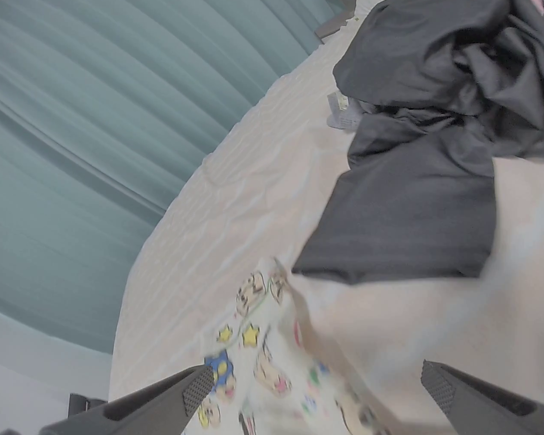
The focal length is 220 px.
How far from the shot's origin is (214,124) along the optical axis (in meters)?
1.16

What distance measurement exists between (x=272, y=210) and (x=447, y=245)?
218 mm

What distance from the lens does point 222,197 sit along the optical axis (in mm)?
483

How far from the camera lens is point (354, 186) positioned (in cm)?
16.4

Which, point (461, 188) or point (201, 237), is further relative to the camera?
point (201, 237)

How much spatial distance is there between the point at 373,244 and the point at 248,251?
18.5 cm

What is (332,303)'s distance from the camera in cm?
15.2

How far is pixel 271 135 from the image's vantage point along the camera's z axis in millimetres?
478

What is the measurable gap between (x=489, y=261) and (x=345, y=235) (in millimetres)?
93

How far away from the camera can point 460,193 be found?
0.351 ft

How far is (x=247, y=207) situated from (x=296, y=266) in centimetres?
20.8

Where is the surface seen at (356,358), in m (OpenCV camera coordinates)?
(0.052, 0.089, 0.116)

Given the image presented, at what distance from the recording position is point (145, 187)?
1.21 m

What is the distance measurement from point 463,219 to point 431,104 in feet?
0.33

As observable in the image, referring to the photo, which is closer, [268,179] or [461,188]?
[461,188]

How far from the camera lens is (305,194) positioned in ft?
0.84

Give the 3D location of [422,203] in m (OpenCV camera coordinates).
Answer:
(0.092, -0.012, 0.118)

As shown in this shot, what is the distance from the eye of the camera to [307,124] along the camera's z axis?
0.37m

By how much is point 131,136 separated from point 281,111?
93.1 centimetres

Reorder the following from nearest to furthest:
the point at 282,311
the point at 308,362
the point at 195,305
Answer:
the point at 308,362 → the point at 282,311 → the point at 195,305

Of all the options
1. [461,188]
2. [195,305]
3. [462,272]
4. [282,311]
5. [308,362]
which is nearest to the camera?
[462,272]

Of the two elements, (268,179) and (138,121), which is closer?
(268,179)

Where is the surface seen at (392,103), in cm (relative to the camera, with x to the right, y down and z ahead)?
(9.5, -9.9, 16.1)
